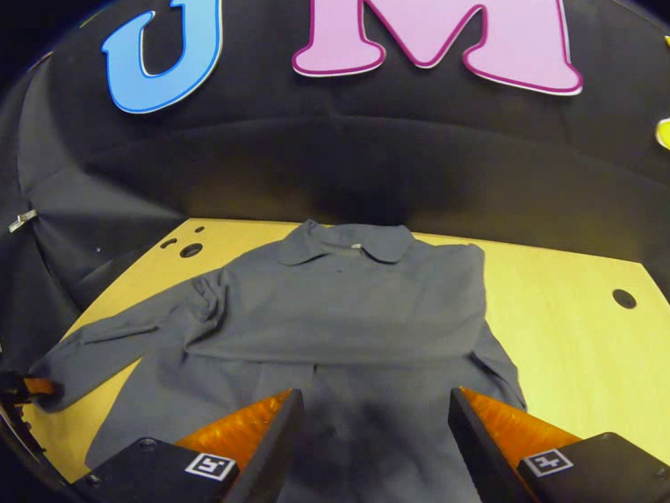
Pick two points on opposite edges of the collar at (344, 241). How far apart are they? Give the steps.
True size ~ 24.7 cm
Edge pixels: (279, 242), (413, 240)
Size in pixels = sqrt((413 - 279)**2 + (242 - 240)**2) = 134 px
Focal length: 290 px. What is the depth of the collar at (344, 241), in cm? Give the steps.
Distance = focal length * true size / size in pixels = 290 * 24.7 / 134 = 53.5 cm
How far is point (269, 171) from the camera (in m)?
0.458
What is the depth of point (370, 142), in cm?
38.3
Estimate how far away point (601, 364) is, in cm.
28.1
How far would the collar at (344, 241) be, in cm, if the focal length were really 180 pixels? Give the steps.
Distance = focal length * true size / size in pixels = 180 * 24.7 / 134 = 33.2 cm
